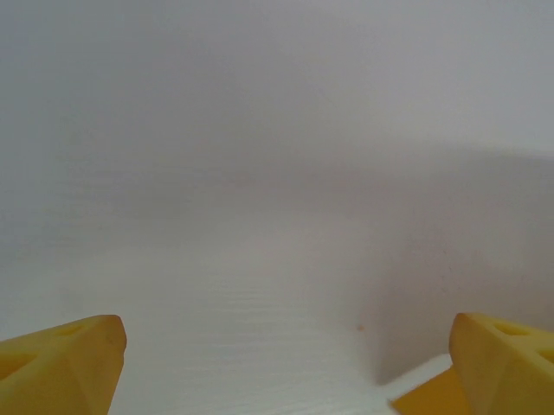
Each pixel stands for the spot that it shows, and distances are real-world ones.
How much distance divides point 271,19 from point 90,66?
8.0 centimetres

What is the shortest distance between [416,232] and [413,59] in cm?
9.3

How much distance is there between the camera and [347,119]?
0.164m

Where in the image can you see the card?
(424, 402)

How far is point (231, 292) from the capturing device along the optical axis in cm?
14.0

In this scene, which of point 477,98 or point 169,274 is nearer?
point 169,274

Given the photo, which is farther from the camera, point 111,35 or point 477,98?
point 477,98

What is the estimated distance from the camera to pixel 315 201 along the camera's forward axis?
155 mm

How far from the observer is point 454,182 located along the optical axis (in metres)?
0.185

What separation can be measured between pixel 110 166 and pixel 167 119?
29 millimetres

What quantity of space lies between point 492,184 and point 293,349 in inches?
5.81

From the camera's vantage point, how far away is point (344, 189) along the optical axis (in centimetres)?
16.1

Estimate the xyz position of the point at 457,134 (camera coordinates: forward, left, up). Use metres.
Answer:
(0.188, -0.102, 0.041)

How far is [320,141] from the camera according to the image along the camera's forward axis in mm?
159

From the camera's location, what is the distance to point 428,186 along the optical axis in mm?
178

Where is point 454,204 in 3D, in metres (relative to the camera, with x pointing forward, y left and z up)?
(0.184, -0.098, 0.002)

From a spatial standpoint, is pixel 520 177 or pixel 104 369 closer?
pixel 104 369

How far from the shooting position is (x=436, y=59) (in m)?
0.186
